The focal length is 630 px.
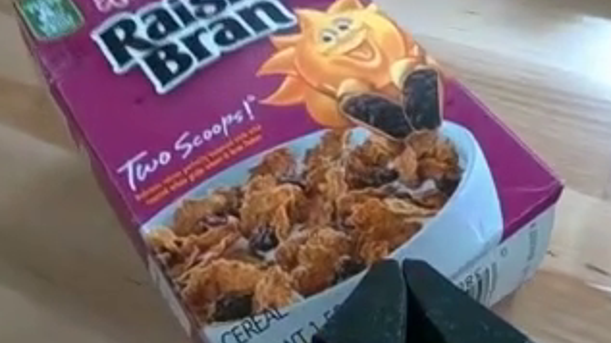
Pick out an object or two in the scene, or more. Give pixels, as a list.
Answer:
- pink Raisin Bran box (290, 151)

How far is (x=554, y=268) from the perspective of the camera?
0.15 m

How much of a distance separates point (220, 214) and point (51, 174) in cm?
8.6

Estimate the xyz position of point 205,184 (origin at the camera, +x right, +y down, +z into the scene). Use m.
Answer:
(-0.021, 0.003, 0.137)

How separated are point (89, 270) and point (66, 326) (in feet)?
0.05

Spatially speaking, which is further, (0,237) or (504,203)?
(0,237)

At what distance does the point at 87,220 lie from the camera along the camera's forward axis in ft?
0.60

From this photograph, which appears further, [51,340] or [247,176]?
[51,340]

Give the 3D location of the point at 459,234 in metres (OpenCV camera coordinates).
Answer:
(0.031, 0.013, 0.125)

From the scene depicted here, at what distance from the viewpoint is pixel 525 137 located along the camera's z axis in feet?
0.58

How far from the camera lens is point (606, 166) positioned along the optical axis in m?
0.17

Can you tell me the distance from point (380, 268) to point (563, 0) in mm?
152

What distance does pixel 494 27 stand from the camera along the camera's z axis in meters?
0.21

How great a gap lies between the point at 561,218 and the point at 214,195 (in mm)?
90

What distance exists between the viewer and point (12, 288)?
0.564ft

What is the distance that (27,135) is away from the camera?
0.21 metres

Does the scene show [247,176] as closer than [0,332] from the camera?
Yes

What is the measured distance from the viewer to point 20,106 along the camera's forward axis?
8.49 inches
